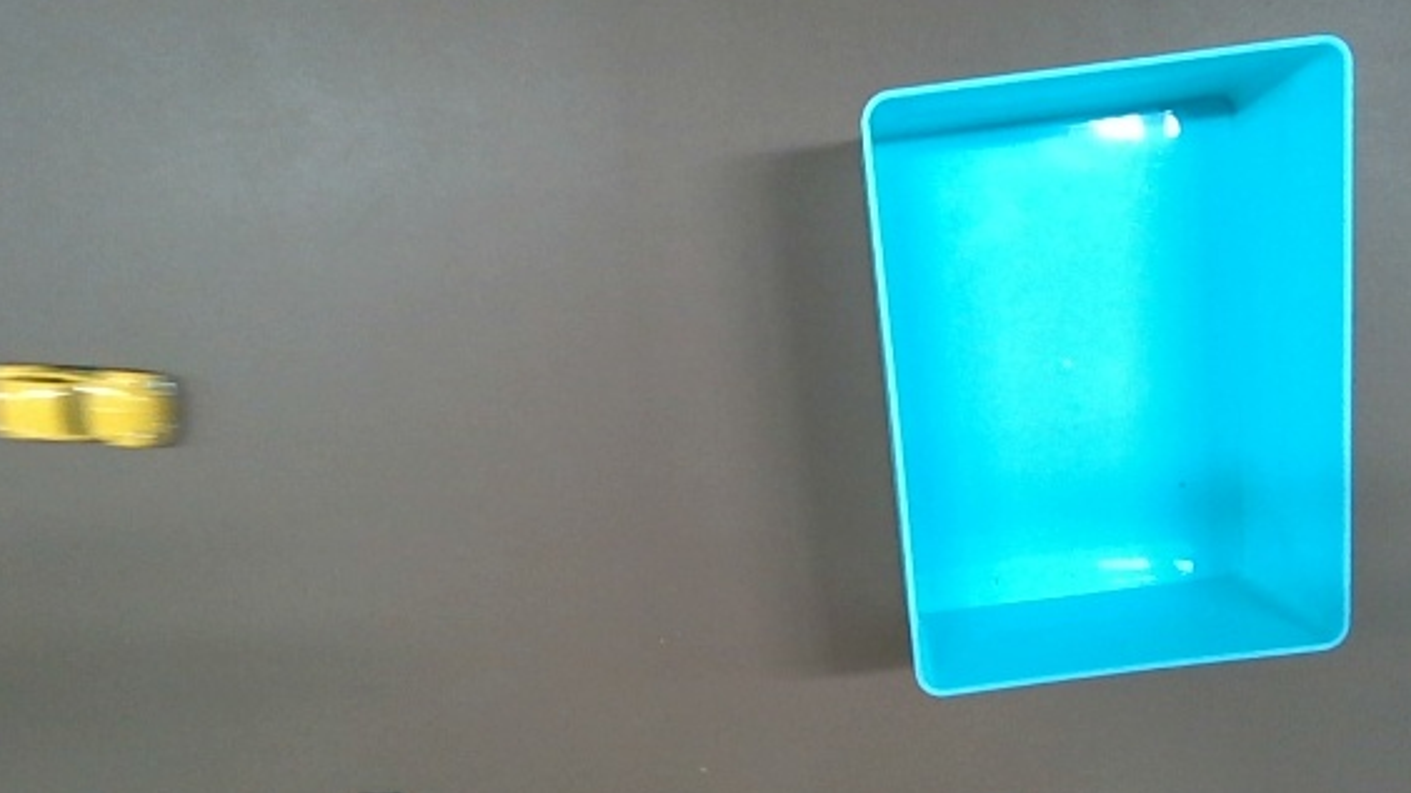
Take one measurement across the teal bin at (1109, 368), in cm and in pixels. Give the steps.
Real span ≈ 25.4 cm
Edge pixels: (887, 390), (1351, 344)
Span in pixels = √((1351 − 887)² + (390 − 344)²) = 466 px
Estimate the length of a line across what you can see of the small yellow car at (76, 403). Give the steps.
Real span ≈ 4.6 cm
Edge pixels: (74, 441), (78, 369)
Span in pixels = √((78 − 74)² + (441 − 369)²) = 72 px
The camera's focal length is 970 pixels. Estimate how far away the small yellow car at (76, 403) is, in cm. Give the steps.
Distance = focal length × real span / span in pixels = 970 × 4.6 / 72 = 62.0 cm
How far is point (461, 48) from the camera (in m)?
0.566
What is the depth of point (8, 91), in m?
0.571
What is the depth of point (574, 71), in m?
0.569
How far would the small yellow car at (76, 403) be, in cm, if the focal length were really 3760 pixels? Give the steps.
Distance = focal length × real span / span in pixels = 3760 × 4.6 / 72 = 240.2 cm
